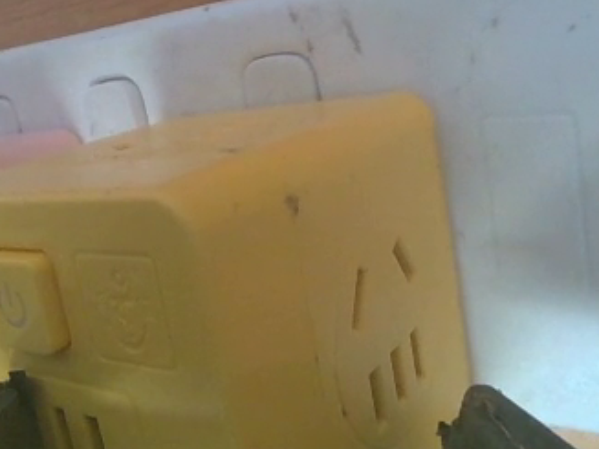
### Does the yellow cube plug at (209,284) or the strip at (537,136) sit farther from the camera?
The strip lies farther out.

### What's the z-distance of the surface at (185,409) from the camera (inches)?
That's 3.0 in.

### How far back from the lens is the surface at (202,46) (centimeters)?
13.3 cm, roughly.

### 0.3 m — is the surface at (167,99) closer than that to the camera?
yep

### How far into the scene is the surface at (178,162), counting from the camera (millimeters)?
That's 84 mm.

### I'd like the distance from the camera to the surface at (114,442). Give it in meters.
About 0.085 m.

